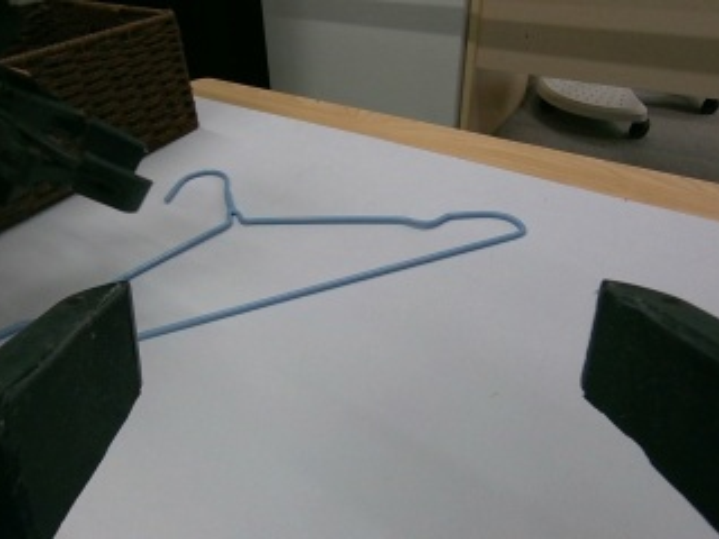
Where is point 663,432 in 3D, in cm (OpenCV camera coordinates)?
(4.7, 2.6, 8.1)

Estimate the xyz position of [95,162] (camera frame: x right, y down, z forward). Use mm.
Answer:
(-156, -63, 275)

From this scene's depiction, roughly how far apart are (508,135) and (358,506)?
5.716 ft

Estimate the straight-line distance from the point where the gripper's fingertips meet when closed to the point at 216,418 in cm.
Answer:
17.1

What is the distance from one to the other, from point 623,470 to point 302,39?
5.650 feet

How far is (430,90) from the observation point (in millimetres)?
1538

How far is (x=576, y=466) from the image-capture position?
22.8cm

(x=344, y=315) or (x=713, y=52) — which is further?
(x=713, y=52)

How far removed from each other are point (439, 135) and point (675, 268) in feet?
0.887

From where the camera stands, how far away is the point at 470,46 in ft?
4.646

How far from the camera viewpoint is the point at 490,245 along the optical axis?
1.155 feet

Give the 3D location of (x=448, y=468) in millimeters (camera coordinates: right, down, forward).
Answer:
(40, 91, 228)

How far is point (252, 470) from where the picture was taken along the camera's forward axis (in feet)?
0.747

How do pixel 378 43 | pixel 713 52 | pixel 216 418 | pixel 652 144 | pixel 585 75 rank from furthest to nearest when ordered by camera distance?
pixel 652 144 → pixel 378 43 → pixel 585 75 → pixel 713 52 → pixel 216 418

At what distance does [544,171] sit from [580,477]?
1.010ft

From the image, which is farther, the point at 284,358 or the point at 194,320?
the point at 194,320

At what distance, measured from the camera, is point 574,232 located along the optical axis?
360 mm

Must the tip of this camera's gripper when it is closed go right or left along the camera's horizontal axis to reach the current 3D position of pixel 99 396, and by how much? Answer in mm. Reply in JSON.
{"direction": "left", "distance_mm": 40}

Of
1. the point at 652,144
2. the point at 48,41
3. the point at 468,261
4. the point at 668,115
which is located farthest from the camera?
the point at 668,115

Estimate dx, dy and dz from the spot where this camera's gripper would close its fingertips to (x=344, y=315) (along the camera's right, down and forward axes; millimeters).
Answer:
(-8, 22, 191)

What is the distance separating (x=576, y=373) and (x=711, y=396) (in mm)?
208

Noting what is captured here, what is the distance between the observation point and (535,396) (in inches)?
10.13

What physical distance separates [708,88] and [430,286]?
4.036 ft

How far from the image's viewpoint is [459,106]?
152.0cm

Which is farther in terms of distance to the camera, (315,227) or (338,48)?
(338,48)

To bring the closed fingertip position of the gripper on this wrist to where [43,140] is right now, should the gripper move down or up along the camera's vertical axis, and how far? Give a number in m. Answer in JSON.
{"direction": "up", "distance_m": 0.078}

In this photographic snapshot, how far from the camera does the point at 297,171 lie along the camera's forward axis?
44.4 cm
